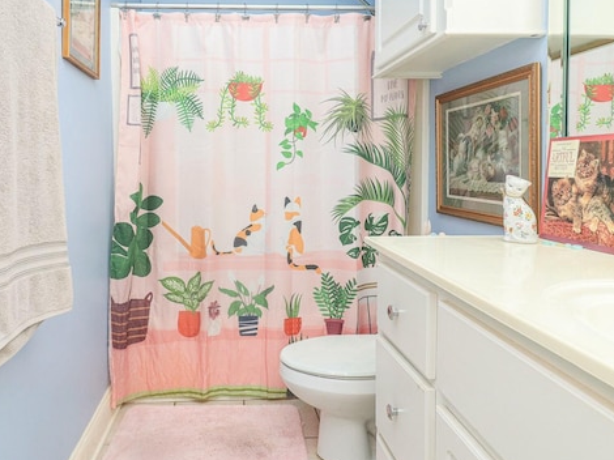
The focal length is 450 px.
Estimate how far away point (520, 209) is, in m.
1.271
